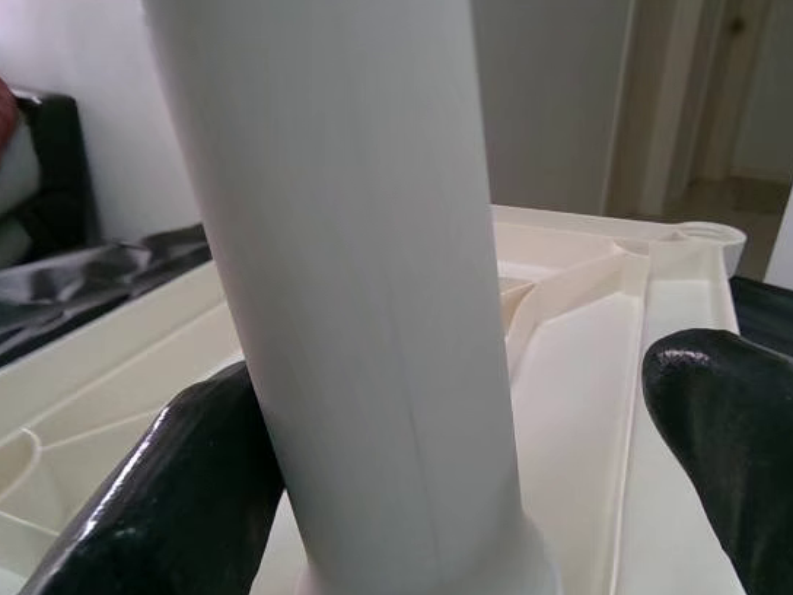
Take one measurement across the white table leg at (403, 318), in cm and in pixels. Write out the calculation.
Actual size: about 3.2 cm
Opposite edges: (241, 344), (499, 304)
Size in the image = sqrt((499 - 241)^2 + (344 - 304)^2) = 261 px
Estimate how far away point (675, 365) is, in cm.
8.8
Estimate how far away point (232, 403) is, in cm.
7.6
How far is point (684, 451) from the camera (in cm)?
8.8
